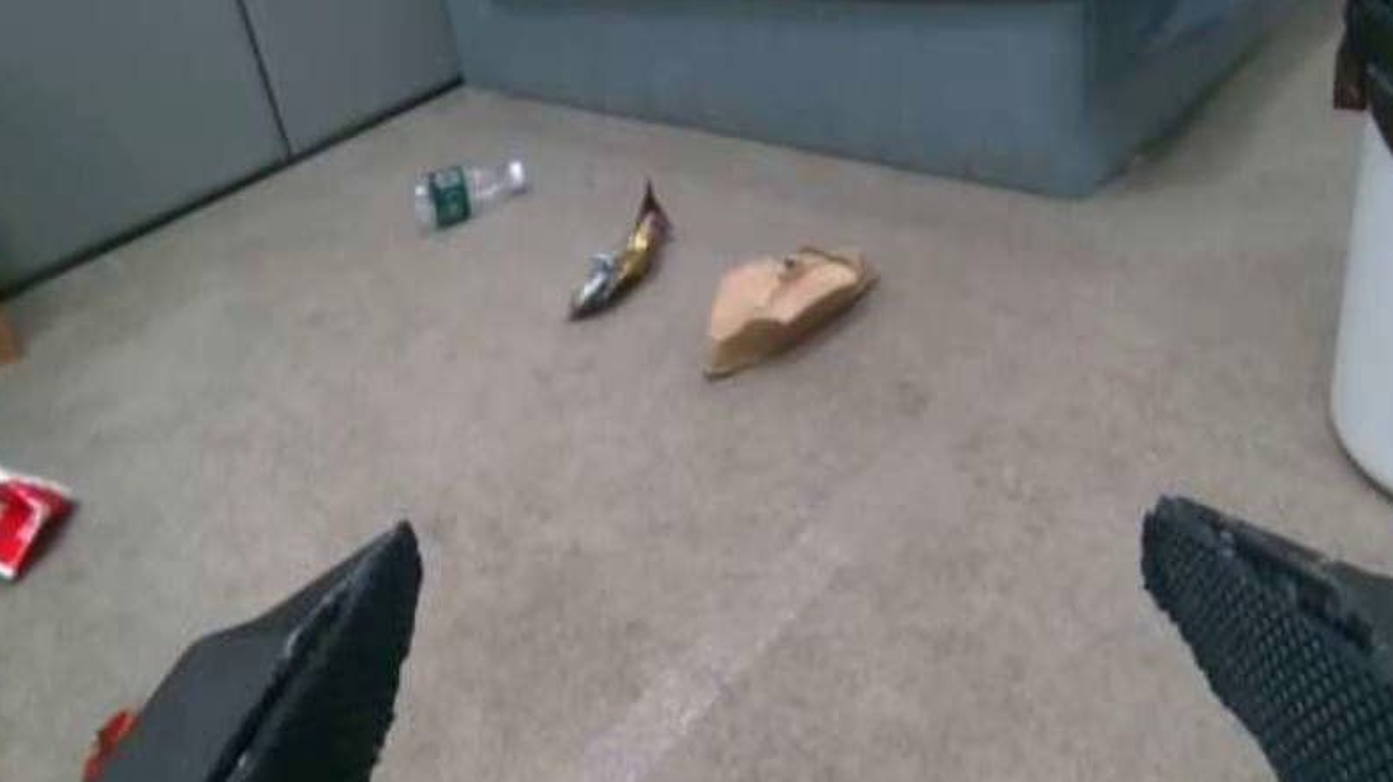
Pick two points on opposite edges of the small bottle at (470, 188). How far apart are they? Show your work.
Physical span ≈ 16.1 cm
Opposite edges: (415, 207), (524, 171)
Span in the image = √((524 - 415)² + (207 - 171)²) = 115 px
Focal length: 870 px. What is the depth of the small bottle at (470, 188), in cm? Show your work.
Distance = focal length × physical span / span in the image = 870 × 16.1 / 115 = 121.8 cm
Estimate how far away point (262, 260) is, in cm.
127.7
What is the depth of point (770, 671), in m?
0.56
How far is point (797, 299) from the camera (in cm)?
81.4
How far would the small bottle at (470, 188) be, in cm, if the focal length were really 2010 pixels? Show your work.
Distance = focal length × physical span / span in the image = 2010 × 16.1 / 115 = 281.4 cm
